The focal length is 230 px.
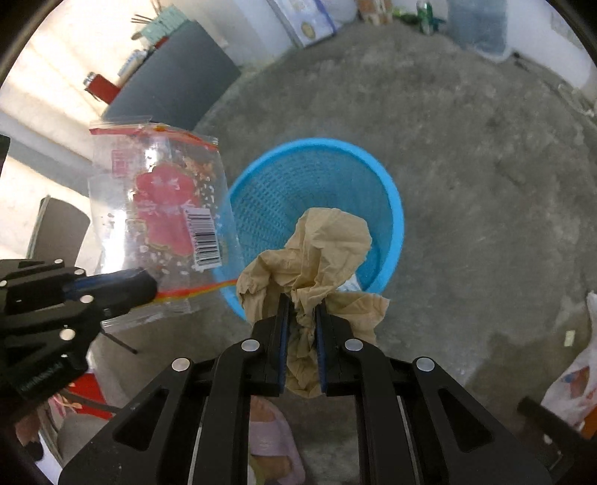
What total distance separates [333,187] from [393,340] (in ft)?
0.95

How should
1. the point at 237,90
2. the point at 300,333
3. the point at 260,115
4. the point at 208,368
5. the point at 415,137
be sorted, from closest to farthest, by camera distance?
the point at 208,368, the point at 300,333, the point at 415,137, the point at 260,115, the point at 237,90

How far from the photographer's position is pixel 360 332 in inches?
4.45

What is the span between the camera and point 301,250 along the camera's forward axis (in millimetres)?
126

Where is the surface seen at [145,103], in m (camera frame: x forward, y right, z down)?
(0.580, -0.617, -0.553)

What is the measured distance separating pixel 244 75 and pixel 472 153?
98.1 cm

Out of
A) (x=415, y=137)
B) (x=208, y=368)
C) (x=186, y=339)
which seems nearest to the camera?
(x=208, y=368)

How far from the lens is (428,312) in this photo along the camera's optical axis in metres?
0.36

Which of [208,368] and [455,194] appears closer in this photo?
[208,368]

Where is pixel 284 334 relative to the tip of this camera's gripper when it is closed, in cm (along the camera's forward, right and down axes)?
(-4.0, -1.0, 0.0)

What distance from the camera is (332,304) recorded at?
118 mm

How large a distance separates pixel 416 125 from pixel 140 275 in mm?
589

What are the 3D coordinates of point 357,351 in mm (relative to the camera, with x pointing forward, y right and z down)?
(73, 18, 37)

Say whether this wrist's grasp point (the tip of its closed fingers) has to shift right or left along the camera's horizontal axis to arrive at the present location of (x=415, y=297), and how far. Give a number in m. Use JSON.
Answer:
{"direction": "right", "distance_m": 0.199}

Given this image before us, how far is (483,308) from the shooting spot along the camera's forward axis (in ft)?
1.03

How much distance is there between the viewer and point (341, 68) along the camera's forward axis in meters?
0.59

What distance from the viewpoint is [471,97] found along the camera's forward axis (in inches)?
15.78

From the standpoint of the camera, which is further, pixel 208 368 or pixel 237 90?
pixel 237 90

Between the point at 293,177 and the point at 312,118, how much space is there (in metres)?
0.35

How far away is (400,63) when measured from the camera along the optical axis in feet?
1.69

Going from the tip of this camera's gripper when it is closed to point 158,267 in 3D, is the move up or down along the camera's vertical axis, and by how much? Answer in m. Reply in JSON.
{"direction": "up", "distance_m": 0.023}

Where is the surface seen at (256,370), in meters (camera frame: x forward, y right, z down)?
(0.069, -0.017, 0.043)

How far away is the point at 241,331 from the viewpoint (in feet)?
1.63

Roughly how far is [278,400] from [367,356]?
47.3 centimetres

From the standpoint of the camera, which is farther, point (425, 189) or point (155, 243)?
point (425, 189)

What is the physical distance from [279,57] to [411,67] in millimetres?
605

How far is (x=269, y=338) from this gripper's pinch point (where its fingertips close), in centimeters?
4.6
